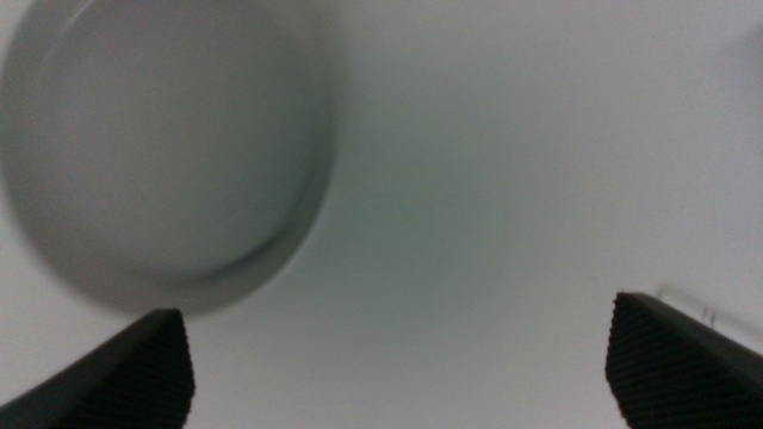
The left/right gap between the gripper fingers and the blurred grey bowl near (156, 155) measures 13.0 centimetres to the left.
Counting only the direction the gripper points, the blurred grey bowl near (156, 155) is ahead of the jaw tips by 18.8 centimetres.
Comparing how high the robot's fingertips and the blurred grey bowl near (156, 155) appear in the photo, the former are lower.
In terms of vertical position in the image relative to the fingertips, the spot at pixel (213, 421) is further down.
